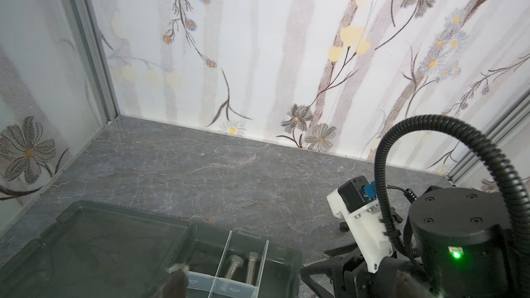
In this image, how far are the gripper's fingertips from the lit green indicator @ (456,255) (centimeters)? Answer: 11.6 centimetres
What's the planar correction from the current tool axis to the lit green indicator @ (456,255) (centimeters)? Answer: right by 10.9 centimetres, down by 2.3 centimetres
